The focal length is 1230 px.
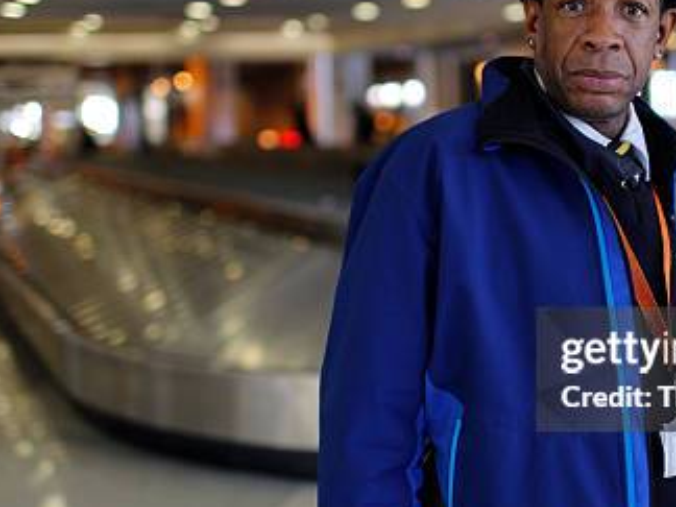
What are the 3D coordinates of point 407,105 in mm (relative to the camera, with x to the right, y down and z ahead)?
(1770, -3751, 31145)

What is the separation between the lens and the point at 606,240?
1.50 metres

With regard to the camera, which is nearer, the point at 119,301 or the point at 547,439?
the point at 547,439

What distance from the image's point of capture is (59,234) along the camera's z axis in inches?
471

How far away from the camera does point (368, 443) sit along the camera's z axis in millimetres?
1515

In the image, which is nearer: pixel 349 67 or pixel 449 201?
pixel 449 201

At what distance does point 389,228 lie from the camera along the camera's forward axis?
150 cm

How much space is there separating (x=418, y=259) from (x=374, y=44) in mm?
27010

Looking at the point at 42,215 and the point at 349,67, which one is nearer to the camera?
the point at 42,215

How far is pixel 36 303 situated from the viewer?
8661 millimetres

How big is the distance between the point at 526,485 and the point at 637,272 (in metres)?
0.30

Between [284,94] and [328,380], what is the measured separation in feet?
106

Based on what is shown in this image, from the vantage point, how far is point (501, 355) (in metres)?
1.50

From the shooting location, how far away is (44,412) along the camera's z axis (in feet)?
23.6

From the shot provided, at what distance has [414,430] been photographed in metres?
1.55

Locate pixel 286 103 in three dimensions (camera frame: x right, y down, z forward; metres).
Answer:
(-1.38, -4.08, 33.62)

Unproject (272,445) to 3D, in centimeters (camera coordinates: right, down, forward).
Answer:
(-30, 88, 574)

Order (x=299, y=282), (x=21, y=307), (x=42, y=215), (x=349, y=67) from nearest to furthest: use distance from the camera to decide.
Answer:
(x=299, y=282)
(x=21, y=307)
(x=42, y=215)
(x=349, y=67)

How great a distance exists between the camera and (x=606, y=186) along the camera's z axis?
1.56 m

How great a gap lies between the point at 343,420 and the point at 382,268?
19cm

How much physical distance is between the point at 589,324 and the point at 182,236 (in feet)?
28.8

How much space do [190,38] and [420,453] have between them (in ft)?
88.8

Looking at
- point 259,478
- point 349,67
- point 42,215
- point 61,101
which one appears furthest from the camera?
point 349,67
